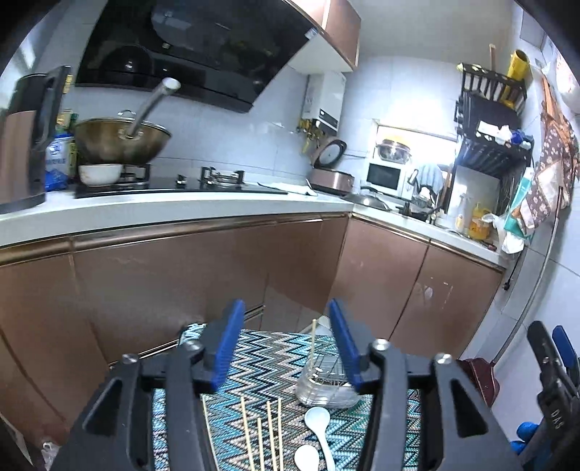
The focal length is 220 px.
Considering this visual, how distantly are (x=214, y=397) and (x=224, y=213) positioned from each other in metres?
0.41

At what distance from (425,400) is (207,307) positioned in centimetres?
58.9

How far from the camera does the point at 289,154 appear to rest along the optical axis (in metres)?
1.45

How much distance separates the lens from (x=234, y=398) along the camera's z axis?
1.173 ft

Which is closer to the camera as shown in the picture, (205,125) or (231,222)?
(231,222)

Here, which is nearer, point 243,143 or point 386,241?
point 386,241

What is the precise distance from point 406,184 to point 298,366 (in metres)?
1.40

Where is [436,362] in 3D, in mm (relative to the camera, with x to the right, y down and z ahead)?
(63, 50, 68)

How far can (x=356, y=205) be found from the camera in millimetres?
1116

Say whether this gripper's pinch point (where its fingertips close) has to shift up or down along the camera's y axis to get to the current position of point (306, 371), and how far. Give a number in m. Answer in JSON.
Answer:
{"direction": "down", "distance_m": 0.201}

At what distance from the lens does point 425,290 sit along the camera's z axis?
0.94 meters

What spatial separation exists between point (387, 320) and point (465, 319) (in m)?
0.45

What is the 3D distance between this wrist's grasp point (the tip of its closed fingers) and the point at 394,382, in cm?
8.0

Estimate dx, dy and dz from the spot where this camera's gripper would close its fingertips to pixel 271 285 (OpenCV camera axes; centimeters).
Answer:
(-5.5, 11.4, 65.6)

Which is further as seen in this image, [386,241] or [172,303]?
[386,241]

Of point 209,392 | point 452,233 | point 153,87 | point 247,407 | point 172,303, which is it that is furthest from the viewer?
point 452,233

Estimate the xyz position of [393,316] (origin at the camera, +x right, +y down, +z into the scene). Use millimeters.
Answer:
(575, 390, 1061)

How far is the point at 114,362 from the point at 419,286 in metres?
1.24

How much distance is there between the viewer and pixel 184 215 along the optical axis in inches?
16.81

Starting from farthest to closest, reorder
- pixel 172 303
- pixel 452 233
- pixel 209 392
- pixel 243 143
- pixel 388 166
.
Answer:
pixel 388 166 → pixel 243 143 → pixel 452 233 → pixel 172 303 → pixel 209 392

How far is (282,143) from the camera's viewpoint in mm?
1361

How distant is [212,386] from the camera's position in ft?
0.22

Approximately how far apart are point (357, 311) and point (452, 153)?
1.34 m

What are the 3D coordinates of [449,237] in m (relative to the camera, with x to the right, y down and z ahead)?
(0.758, -0.030, 0.840)

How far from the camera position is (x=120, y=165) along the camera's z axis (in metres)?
0.38

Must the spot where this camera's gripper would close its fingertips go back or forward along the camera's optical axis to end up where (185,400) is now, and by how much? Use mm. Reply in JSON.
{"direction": "back", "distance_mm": 77}

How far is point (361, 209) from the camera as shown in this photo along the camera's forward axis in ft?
3.63
